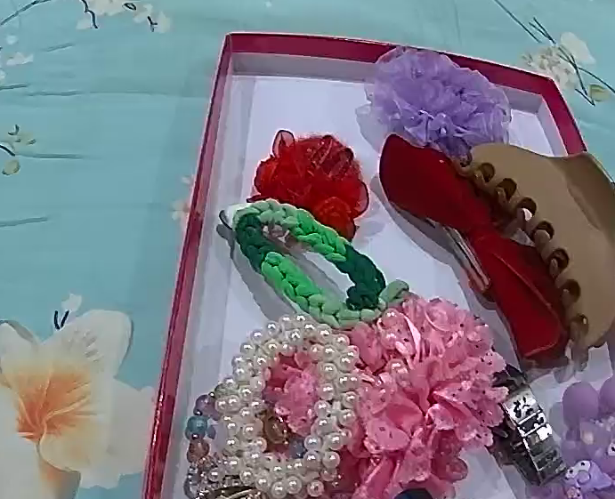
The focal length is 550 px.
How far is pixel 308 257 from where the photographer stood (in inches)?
9.60

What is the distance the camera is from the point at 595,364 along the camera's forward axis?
0.785ft

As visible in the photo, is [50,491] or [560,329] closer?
[50,491]

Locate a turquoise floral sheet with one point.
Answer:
(39, 162)

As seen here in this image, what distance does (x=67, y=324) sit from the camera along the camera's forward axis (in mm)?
223

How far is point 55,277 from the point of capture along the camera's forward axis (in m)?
0.237

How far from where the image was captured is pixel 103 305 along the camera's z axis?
0.230m

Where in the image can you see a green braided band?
[307,259]

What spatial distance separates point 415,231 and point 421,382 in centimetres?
10.6

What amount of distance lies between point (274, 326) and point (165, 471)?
0.216 feet

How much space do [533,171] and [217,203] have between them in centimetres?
15.8

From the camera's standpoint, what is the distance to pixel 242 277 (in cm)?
24.5

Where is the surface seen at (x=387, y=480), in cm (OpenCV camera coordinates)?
(3.0, 7.7, 17.6)

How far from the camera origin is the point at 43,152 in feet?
0.934

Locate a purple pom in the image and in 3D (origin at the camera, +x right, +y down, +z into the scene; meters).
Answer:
(437,104), at (0.073, -0.080, 0.289)

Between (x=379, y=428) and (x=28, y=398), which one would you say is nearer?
(x=379, y=428)

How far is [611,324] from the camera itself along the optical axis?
0.711 feet

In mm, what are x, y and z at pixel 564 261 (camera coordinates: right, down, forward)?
(120, 1, 237)

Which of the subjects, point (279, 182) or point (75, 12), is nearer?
point (279, 182)

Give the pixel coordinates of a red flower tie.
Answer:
(307,179)

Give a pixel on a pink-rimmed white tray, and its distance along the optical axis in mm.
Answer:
(191, 294), 224 mm

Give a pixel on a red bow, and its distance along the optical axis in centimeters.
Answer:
[475, 242], 25.1 centimeters

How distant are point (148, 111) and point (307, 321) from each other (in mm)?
178
